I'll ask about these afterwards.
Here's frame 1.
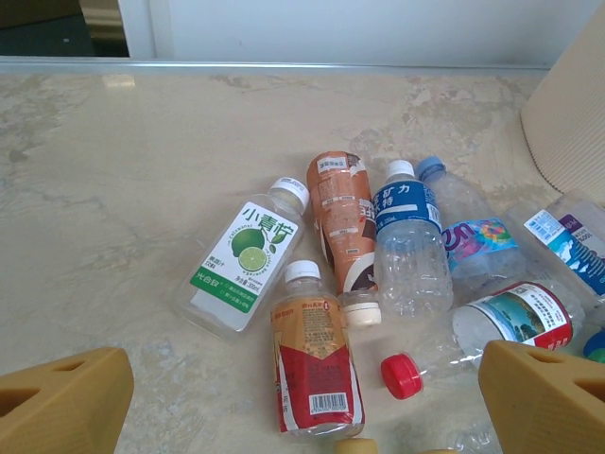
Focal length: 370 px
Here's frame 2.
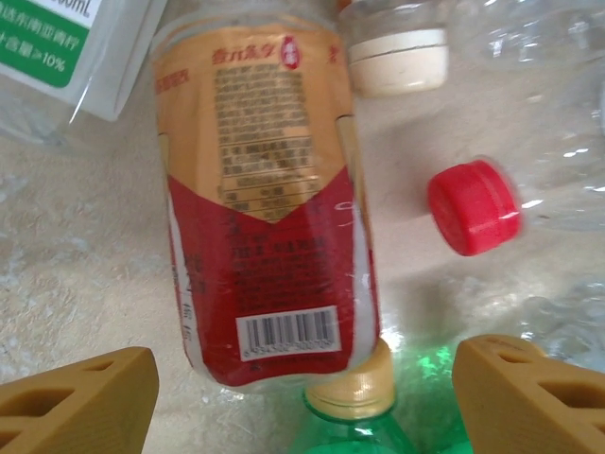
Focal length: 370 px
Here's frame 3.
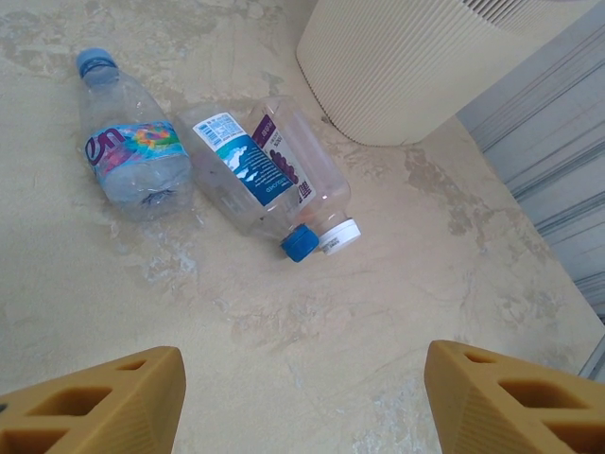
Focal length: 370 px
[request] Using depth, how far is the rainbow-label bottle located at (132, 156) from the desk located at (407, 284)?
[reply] About 30.4 cm
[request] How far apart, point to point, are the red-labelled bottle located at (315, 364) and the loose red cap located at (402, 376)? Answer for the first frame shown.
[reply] About 7.6 cm
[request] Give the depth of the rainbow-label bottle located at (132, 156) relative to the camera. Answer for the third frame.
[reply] About 26.8 cm
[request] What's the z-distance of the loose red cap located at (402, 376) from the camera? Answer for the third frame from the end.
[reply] About 27.9 cm
